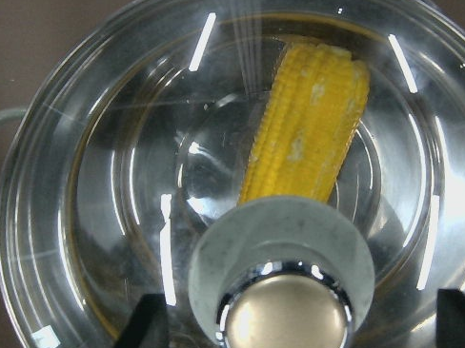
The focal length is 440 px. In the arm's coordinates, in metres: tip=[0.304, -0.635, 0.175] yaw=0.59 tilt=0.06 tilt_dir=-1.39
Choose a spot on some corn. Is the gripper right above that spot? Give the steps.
Corn: at (306, 131)
Where the gripper would land: (299, 302)
Offset right in the image ≈ 0.008 m
Offset up in the image ≈ 0.053 m
Image right, in the arm's axes = (cos(yaw), sin(yaw)) = (cos(0.59), sin(0.59)) = (0.831, 0.556)
Image up, in the arm's axes = (-sin(yaw), cos(yaw)) = (-0.556, 0.831)
Move = offset right × image right + offset up × image up = 0.008 × (0.831, 0.556) + 0.053 × (-0.556, 0.831) = (-0.023, 0.048) m
Goal = tip + move = (0.304, -0.635) + (-0.023, 0.048) = (0.281, -0.587) m
Distance to move = √((-0.023)² + 0.048²) = 0.053 m
Lined up (within 0.02 m)? 0.053 ≥ 0.02, so no
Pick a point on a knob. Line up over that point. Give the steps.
Knob: at (283, 318)
Where the gripper would land: (299, 302)
Offset right in the image ≈ -0.006 m
Offset up in the image ≈ 0.007 m, ignoring height (the point only appears below the landing spot because of the viewpoint)
Image right, in the arm's axes = (cos(yaw), sin(yaw)) = (cos(0.59), sin(0.59)) = (0.831, 0.556)
Image up, in the arm's axes = (-sin(yaw), cos(yaw)) = (-0.556, 0.831)
Move = offset right × image right + offset up × image up = -0.006 × (0.831, 0.556) + 0.007 × (-0.556, 0.831) = (-0.009, 0.002) m
Goal = tip + move = (0.304, -0.635) + (-0.009, 0.002) = (0.295, -0.633) m
Distance to move = √((-0.009)² + 0.002²) = 0.009 m
Lined up before the move (within 0.02 m)? 0.009 < 0.02, so yes
